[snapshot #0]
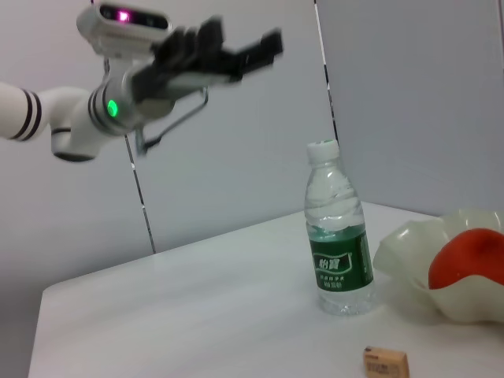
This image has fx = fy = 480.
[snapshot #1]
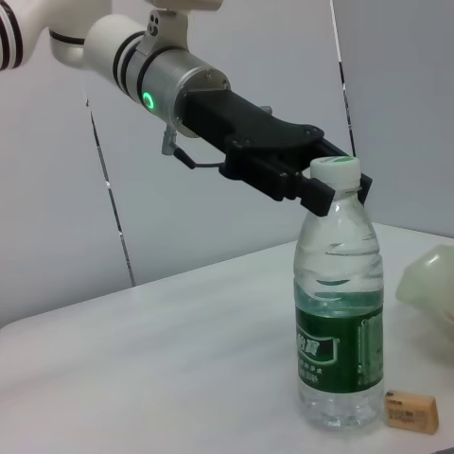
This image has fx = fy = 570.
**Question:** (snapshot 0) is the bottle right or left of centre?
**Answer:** Right

